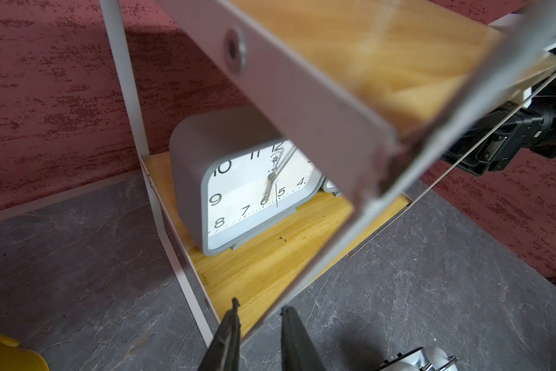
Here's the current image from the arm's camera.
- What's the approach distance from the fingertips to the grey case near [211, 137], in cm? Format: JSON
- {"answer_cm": 7.6}
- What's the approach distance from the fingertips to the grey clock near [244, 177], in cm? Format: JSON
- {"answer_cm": 8.7}
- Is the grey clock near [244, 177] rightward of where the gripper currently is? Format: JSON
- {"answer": false}
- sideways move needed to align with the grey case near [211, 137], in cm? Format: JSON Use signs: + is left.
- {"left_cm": 3.1}
